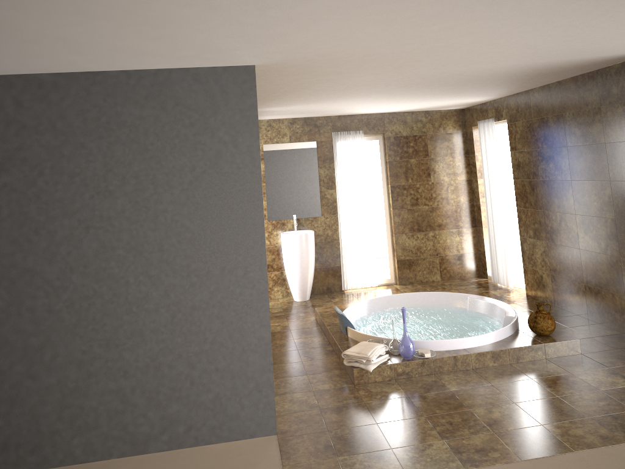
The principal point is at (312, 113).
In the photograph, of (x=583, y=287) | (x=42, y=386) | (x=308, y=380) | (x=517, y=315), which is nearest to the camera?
(x=42, y=386)

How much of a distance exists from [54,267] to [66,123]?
939 millimetres

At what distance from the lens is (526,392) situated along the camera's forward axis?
152 inches

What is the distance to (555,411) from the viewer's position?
354cm

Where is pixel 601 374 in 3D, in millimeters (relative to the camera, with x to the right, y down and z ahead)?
(2234, 2021, 4078)

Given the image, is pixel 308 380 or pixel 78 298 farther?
pixel 308 380

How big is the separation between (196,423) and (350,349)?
4.73 feet

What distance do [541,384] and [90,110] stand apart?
3.86 meters

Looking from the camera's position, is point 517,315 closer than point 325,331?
Yes

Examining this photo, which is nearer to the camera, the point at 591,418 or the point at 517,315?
the point at 591,418

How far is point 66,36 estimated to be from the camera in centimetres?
274

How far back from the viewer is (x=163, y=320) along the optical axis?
3.48 m

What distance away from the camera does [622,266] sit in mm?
4912

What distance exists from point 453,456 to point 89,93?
3.21 metres

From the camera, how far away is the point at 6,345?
10.9ft

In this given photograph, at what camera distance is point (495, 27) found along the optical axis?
3.17 m

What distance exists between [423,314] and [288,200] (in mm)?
2503

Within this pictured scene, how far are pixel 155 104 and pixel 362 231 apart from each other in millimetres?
4647

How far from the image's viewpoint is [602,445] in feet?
10.2

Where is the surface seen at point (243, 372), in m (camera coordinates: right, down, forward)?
(-0.46, 1.73, 3.52)

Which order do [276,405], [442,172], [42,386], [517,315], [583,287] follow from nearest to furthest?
[42,386]
[276,405]
[517,315]
[583,287]
[442,172]

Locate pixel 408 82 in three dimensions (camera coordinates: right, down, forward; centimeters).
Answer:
(92, -30, 506)

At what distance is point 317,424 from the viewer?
360cm
